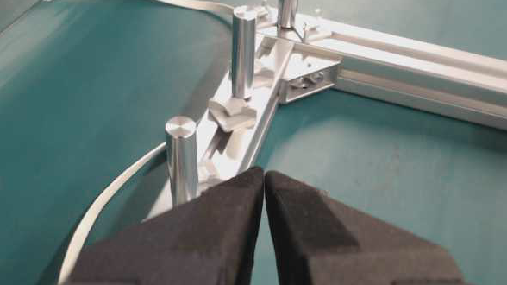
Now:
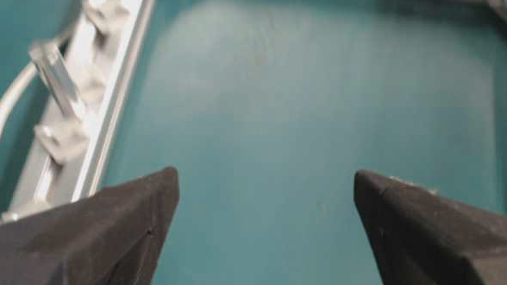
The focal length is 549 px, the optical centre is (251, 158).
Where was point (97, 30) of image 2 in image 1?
[219, 127]
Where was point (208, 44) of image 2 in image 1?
[326, 163]
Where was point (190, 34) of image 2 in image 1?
[308, 151]
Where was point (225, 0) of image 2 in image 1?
[346, 123]
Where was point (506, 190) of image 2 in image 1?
out of view
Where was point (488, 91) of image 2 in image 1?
out of view
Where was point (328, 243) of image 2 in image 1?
out of view
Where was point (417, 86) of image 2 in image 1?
out of view
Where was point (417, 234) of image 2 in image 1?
on the gripper
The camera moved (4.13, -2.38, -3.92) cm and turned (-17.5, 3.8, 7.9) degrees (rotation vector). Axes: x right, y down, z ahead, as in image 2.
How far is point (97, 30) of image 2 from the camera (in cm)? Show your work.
Match in image 1: (219, 127)
Lens distortion: small
Corrected for the turn = (219, 127) rotated by (17.5, -3.8, -7.9) degrees = (162, -42)
Shift in y = -42 - 30 = -72 px
Pixels from centre = -42 - 158 = -200 px
Depth = (focal length * move down - pixels from centre * move ahead) / shift = (549 * (-2.38) - (-200) * (-3.92)) / (-72) = (-1306.62 - 784) / (-72) = -2090.62 / (-72) = 29.0 cm
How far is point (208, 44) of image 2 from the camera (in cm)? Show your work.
Match in image 1: (326, 163)
Lens distortion: small
Corrected for the turn = (326, 163) rotated by (17.5, -3.8, -7.9) degrees = (280, -17)
Shift in x = 280 - 208 = 72 px
Pixels from centre = 280 - 251 = 29 px
Depth = (focal length * move right - pixels from centre * move ahead) / shift = (549 * 4.13 - 29 * (-3.92)) / 72 = (2267.37 - (-113.68)) / 72 = 2381.05 / 72 = 33.1 cm
